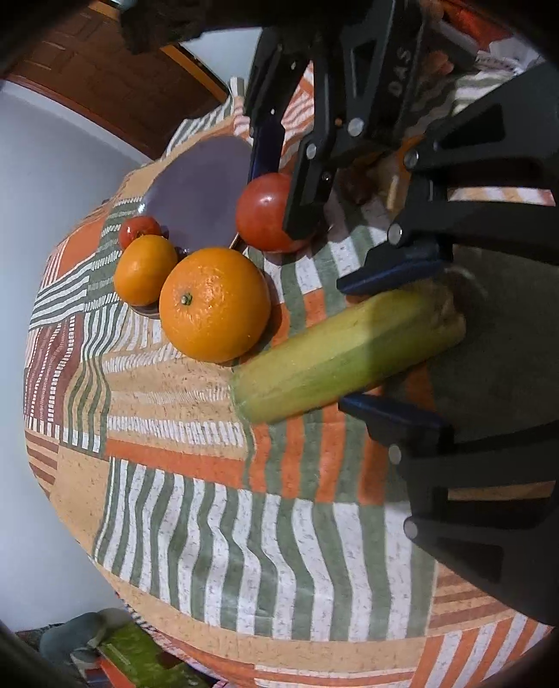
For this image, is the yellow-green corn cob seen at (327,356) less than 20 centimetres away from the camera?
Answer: yes
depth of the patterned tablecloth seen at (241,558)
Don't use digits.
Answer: thirteen centimetres
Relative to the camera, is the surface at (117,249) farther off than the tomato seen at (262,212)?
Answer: yes
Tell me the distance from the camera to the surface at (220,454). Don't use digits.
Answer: seventeen centimetres
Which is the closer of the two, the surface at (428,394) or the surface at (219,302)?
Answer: the surface at (428,394)
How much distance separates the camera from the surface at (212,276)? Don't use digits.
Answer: thirteen centimetres
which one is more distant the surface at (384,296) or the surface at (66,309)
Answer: the surface at (66,309)
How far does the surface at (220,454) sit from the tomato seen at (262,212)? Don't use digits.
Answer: fifteen centimetres
